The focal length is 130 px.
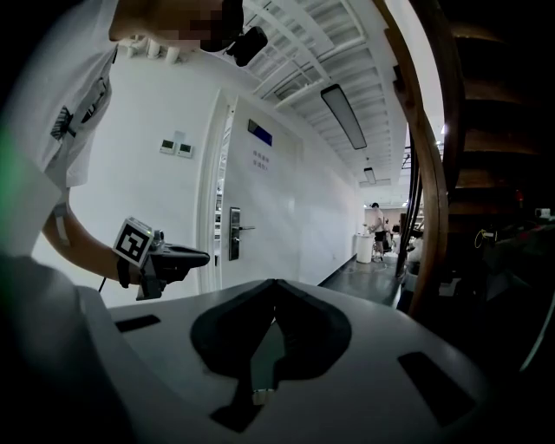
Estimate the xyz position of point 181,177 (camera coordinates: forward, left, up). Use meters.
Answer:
(0.664, 0.575, 0.247)

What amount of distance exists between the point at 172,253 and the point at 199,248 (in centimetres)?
61.6

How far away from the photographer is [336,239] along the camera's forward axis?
2324 millimetres

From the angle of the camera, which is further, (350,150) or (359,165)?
(359,165)

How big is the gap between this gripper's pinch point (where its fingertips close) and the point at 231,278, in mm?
813

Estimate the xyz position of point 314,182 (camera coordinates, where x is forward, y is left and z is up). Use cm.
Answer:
(170.0, -49.6, 48.7)

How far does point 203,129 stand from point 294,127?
1.116 m

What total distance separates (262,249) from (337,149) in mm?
2418

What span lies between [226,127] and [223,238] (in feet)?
2.653

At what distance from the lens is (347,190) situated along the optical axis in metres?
2.821

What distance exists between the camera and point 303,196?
1.516 m

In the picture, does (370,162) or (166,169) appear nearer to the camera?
(166,169)

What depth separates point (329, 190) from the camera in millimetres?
2060

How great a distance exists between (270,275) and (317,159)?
1681mm

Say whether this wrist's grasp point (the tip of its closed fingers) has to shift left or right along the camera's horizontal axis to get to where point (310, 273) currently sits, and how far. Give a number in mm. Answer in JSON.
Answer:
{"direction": "right", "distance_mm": 439}

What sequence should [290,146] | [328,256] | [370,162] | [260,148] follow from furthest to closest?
[370,162] > [328,256] > [290,146] > [260,148]

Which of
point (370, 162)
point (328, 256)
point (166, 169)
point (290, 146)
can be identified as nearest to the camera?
point (166, 169)

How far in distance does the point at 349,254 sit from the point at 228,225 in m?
3.273

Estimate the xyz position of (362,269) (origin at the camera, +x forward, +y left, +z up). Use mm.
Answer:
(2528, -1888, -1138)

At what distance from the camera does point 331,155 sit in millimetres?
2219

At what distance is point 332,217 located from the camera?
2.160 metres

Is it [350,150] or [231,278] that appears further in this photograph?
[350,150]

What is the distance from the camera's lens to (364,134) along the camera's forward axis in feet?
5.631

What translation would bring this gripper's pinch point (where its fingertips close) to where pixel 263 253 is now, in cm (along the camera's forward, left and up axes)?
(90.6, 10.7, -22.6)

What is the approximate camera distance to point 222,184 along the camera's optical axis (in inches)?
29.83

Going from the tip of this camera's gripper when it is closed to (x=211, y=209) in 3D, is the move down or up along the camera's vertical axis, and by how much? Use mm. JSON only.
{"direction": "up", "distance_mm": 112}

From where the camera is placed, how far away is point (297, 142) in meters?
1.394
